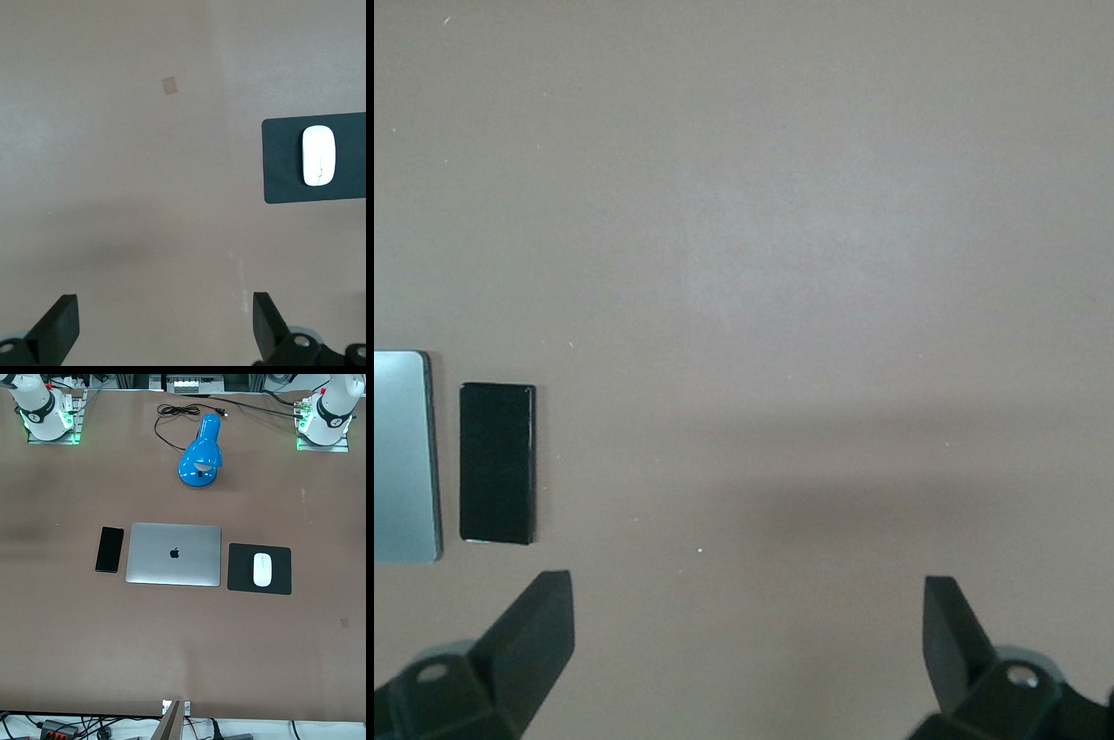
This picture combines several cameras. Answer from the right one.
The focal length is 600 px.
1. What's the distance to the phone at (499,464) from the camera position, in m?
0.597
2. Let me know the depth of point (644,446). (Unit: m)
0.585
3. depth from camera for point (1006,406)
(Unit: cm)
53.3
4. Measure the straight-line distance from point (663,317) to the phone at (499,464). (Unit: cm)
21.6
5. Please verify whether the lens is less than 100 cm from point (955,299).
Yep.
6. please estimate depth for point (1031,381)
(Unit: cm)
52.8
